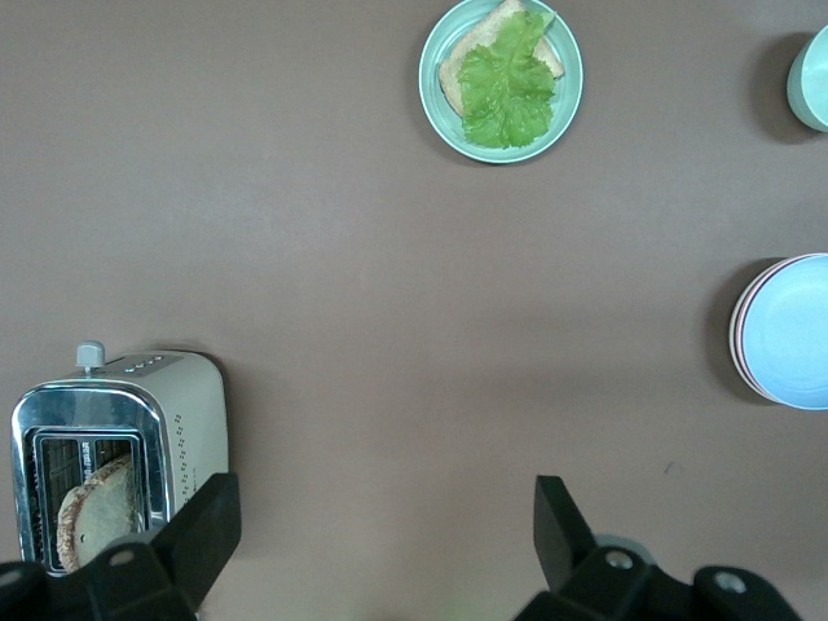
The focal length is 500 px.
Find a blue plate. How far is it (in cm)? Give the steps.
Position in the image: (785, 317)
Edges: (784, 267), (784, 403)
Size in pixels = 403 − 267 = 136 px
Physical size ≈ 17.3 cm
Depth = focal length × physical size / size in pixels = 500 × 17.3 / 136 = 63.6 cm
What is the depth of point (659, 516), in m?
0.69
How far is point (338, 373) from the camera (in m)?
0.66
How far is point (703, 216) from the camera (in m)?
0.64
